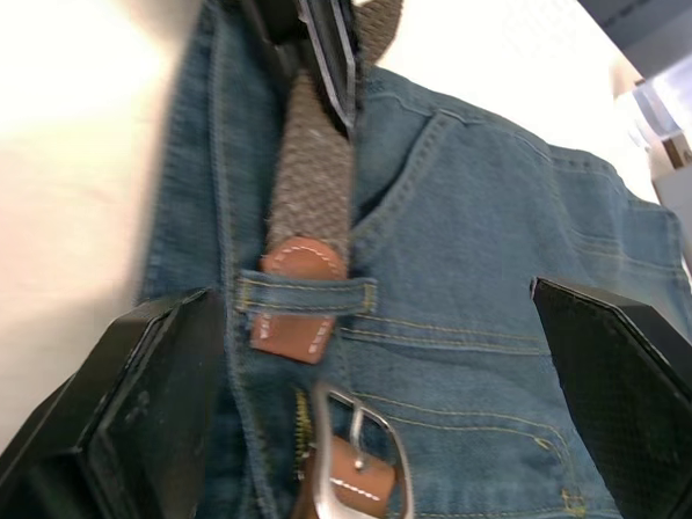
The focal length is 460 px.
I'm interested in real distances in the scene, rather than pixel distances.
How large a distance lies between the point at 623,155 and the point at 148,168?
502mm

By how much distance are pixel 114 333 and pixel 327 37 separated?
121mm

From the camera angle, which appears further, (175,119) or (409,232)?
(409,232)

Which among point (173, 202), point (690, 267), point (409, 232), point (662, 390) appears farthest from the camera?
point (690, 267)

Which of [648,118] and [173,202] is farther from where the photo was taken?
[648,118]

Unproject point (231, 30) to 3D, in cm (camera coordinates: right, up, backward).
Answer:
(-4.3, 8.5, -16.9)

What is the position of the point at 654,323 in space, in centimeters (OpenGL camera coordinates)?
(4.8, -1.0, -6.9)

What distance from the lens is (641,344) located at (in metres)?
0.066

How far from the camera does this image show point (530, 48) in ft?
1.392

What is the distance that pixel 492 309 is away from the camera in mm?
226

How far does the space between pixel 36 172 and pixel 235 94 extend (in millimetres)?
68

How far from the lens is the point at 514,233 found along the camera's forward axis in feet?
0.871

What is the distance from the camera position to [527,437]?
0.645ft

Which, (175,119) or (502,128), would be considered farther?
(502,128)

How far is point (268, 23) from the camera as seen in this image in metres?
0.163

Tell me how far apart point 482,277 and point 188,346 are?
0.596ft

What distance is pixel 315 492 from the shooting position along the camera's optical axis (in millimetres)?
106

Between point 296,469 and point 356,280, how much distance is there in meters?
0.059

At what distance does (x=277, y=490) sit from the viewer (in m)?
0.119

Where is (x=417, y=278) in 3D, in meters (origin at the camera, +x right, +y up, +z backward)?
(0.032, -0.008, -0.200)

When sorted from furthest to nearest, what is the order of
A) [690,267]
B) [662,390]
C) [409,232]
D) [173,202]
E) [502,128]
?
[690,267], [502,128], [409,232], [173,202], [662,390]

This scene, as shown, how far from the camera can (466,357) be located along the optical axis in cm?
19.8

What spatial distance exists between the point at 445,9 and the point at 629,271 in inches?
10.06
